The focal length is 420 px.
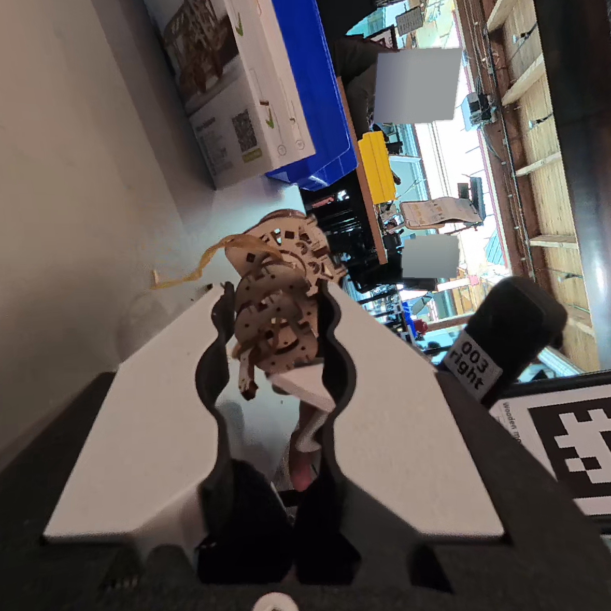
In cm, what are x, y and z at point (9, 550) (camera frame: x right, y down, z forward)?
(-4.3, 3.6, 5.6)

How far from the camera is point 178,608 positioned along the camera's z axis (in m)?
0.047

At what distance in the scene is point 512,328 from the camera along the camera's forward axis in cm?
25.8

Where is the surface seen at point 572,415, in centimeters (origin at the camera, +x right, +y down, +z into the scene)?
(39.9, 16.9, 64.4)

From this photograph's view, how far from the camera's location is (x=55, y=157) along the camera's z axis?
0.164 meters

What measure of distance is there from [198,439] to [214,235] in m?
0.244

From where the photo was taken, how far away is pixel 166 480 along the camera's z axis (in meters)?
0.067

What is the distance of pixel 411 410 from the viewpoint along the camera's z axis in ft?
0.280

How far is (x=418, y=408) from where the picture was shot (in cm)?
8.6

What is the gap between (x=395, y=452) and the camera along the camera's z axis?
76mm

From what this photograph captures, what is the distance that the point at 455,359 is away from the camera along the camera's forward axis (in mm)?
295

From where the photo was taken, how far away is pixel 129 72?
0.800 ft

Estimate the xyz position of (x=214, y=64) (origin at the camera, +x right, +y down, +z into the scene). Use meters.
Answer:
(-0.057, -0.145, 0.261)
